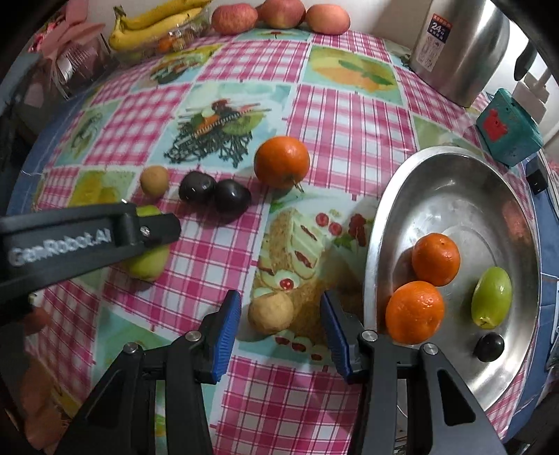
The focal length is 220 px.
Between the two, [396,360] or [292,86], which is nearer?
[396,360]

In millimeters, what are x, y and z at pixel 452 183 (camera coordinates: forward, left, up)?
(139, -154, 51)

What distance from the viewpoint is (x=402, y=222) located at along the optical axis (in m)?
0.13

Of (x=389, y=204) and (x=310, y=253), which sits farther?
(x=310, y=253)

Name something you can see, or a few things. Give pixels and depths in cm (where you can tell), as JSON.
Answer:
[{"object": "dark plum", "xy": [490, 346]}, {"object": "steel flask", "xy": [458, 48]}, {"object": "teal box", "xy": [506, 126]}, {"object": "steel bowl", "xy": [454, 182], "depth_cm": 13.8}, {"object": "small tan fruit", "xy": [270, 313], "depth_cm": 11.0}, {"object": "green fruit", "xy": [491, 298]}]

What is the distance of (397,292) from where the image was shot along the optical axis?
0.11 meters

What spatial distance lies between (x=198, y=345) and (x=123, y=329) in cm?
11.3

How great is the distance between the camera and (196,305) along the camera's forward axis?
13.2 centimetres

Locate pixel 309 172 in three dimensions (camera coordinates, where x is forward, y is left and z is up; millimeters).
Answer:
(154, -23, 51)

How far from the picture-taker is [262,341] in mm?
126

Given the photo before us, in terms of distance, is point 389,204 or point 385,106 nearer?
point 389,204

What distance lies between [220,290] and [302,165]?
9.5cm

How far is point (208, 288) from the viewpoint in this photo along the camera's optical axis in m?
0.14

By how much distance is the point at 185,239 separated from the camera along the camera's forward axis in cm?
14.4

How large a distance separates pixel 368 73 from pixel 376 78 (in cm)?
1.3

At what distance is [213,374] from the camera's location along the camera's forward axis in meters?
0.06

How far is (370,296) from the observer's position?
99 mm

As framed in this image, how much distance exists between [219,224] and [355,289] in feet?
0.34
